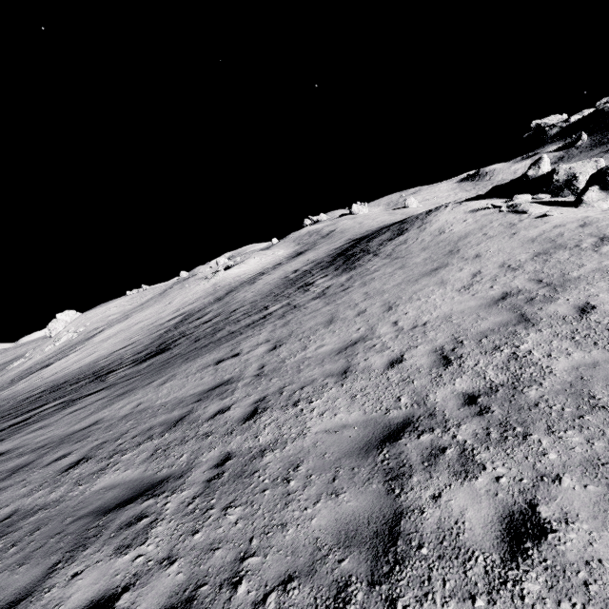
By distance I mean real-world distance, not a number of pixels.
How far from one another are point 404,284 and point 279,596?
10768 mm

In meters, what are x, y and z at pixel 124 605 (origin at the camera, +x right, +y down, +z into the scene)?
(-1.75, 2.93, 2.96)

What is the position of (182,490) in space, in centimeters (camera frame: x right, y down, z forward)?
(-183, 279, 456)

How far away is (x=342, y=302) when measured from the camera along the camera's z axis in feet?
42.2

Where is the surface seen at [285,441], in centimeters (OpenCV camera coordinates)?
(-31, 231, 516)

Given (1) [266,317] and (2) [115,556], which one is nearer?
(2) [115,556]

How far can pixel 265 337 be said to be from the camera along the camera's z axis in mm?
12062

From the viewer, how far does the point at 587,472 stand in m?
3.04

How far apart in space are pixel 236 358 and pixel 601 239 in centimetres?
1266

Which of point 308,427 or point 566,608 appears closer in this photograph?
point 566,608

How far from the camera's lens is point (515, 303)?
7.72m

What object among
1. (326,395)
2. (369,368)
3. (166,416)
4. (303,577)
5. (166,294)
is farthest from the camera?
(166,294)

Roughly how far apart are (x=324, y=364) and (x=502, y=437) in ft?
14.3

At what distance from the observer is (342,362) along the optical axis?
7.52 metres

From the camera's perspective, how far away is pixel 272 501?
3807 millimetres

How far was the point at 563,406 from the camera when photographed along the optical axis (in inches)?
160

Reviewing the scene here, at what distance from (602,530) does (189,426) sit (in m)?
6.63

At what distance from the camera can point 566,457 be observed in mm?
3279

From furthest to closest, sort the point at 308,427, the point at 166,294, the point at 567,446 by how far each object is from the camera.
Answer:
1. the point at 166,294
2. the point at 308,427
3. the point at 567,446

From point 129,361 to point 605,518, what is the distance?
21.7m

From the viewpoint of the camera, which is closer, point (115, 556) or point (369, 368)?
point (115, 556)

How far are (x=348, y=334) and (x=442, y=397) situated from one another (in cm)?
435

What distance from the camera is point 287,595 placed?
2629 mm
